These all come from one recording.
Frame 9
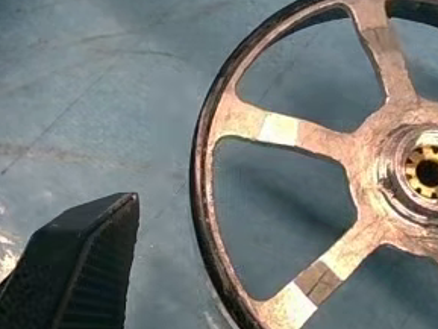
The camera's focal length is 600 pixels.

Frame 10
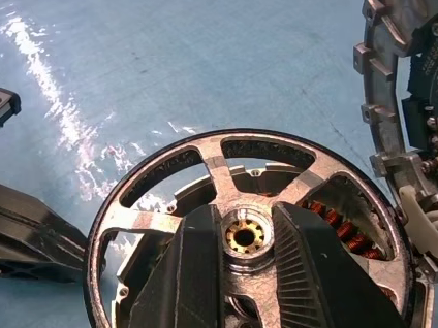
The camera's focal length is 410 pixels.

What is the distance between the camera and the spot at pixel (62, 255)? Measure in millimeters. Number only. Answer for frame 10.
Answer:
141
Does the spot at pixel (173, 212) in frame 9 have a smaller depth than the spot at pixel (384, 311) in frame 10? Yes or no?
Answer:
no
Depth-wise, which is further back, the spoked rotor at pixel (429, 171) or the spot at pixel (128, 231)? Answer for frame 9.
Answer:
spoked rotor at pixel (429, 171)
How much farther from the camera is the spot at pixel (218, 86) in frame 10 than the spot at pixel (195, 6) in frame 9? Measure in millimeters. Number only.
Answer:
81
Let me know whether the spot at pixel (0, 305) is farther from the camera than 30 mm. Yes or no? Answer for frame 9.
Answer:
yes
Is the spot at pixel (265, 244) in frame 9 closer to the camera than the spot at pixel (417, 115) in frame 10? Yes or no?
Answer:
no
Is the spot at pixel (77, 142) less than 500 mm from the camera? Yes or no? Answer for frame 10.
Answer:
yes
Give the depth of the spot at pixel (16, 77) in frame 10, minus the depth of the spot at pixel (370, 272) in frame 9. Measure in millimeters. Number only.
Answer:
153
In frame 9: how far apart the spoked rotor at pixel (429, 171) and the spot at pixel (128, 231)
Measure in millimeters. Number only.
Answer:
61
